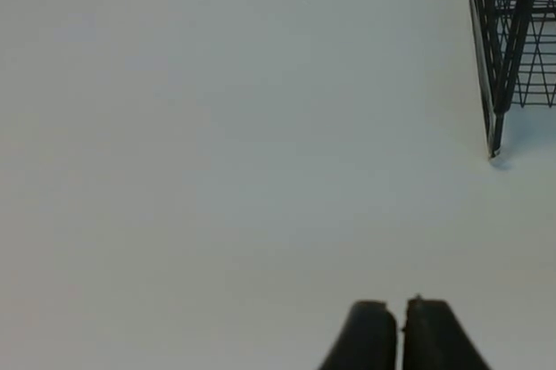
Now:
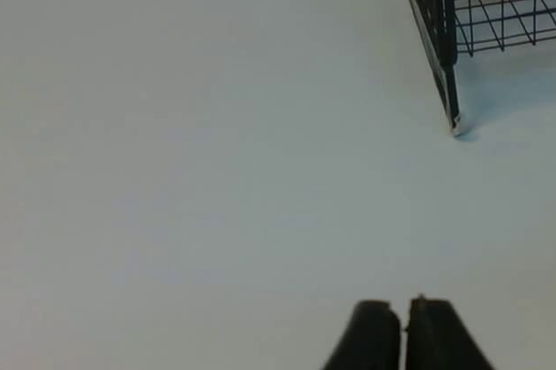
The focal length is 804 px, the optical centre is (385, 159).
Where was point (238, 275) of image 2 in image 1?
[292, 259]
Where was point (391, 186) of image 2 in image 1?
[429, 199]
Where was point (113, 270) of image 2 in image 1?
[186, 234]
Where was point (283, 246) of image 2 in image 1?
[331, 239]
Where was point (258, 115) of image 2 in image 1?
[320, 101]
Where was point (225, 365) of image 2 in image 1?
[275, 341]
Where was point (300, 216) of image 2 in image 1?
[348, 213]
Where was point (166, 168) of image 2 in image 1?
[236, 140]
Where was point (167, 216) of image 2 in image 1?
[234, 189]
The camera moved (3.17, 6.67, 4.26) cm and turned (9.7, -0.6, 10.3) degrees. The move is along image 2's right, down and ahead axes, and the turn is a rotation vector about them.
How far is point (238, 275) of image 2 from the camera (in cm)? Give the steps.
In image 1: (292, 259)
Lens distortion: small
Without the rotation = (292, 259) rotated by (-9.7, 0.6, -10.3) degrees = (330, 416)
Disparity in y = 416 - 275 = 141 px
Pixels from centre = 416 - 159 = 257 px
Depth = (focal length * move down - pixels from centre * move ahead) / disparity = (804 * 6.67 - 257 * 4.26) / 141 = (5362.68 - 1094.82) / 141 = 4267.86 / 141 = 30.3 cm
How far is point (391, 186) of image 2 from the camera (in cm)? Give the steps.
In image 1: (429, 199)
Lens distortion: small
Without the rotation = (429, 199) rotated by (-9.7, 0.6, -10.3) degrees = (458, 328)
Disparity in y = 328 - 186 = 142 px
Pixels from centre = 328 - 159 = 169 px
Depth = (focal length * move down - pixels from centre * move ahead) / disparity = (804 * 6.67 - 169 * 4.26) / 142 = (5362.68 - 719.94) / 142 = 4642.74 / 142 = 32.7 cm
